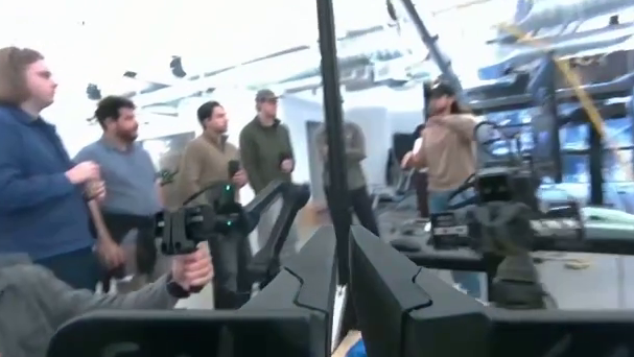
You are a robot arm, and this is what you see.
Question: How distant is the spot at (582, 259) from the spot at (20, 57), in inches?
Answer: Just about 82.6 in.

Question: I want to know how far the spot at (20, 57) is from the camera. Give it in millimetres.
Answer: 1329 mm or so.

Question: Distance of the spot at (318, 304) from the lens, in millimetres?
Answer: Its depth is about 61 mm.

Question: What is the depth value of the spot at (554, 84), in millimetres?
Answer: It's about 1035 mm away.

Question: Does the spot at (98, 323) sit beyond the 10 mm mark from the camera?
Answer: Yes.

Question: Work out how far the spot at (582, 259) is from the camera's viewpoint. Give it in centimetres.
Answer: Maybe 95.9 cm.

